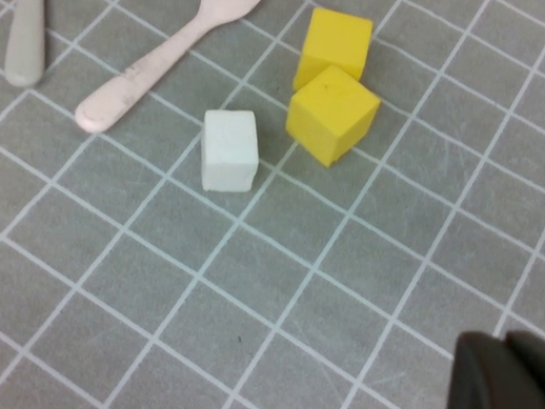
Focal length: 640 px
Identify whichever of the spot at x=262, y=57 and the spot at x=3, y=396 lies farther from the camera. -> the spot at x=262, y=57
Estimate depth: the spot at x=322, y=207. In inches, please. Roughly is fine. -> 14 in
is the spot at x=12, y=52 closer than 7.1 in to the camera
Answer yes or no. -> no
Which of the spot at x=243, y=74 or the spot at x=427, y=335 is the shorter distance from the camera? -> the spot at x=427, y=335
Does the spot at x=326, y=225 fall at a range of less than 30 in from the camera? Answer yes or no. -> yes
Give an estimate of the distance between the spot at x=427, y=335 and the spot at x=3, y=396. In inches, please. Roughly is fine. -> 9 in
